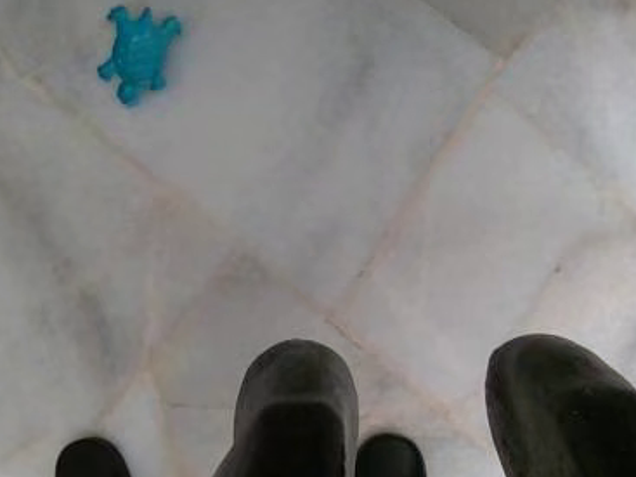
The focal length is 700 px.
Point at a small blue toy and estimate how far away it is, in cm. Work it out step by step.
Position in the image: (142, 44)
Edge pixels: (128, 105), (147, 10)
Size in the image = √((147 - 128)² + (105 - 10)²) = 97 px
Real size ≈ 8.9 cm
Depth = focal length · real size / size in the image = 700 · 8.9 / 97 = 64.2 cm
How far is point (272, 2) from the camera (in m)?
0.653
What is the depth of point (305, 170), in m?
0.644
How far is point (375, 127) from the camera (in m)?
0.642
